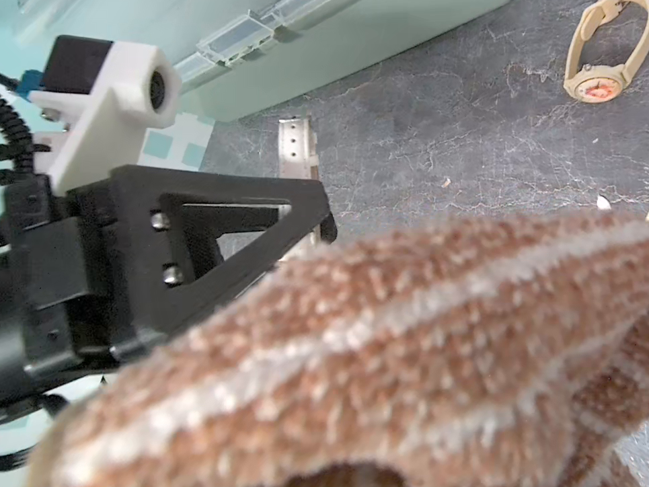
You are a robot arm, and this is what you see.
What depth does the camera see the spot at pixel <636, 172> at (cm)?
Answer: 24.6 cm
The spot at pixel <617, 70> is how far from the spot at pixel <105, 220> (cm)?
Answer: 27.4 cm
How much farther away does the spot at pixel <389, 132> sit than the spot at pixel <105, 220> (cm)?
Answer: 21.4 cm
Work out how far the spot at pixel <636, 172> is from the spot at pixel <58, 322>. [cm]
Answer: 29.2 cm
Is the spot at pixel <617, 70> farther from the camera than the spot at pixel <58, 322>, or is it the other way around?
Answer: the spot at pixel <617, 70>
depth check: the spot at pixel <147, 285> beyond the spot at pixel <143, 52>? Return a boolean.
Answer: false
